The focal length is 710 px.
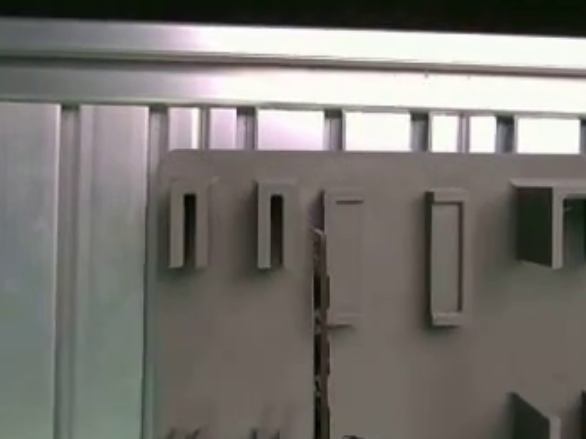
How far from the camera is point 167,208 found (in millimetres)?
313

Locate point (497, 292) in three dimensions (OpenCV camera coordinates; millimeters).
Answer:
(92, 33, 323)

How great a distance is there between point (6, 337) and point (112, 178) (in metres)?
0.086

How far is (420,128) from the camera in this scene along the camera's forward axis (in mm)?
326

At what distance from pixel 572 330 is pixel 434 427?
0.076m

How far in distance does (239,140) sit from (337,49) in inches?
2.39

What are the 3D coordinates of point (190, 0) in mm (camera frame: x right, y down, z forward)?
(-159, -341, 1090)

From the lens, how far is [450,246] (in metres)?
0.311

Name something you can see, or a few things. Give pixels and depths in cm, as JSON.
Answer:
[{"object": "tray", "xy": [226, 359], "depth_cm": 31.9}]

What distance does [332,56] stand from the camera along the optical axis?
31.9 cm

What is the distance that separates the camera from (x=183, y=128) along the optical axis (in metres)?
0.317

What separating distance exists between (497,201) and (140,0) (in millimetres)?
897

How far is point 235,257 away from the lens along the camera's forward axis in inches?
12.46

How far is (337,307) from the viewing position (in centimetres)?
31.0

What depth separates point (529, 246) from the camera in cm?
30.8
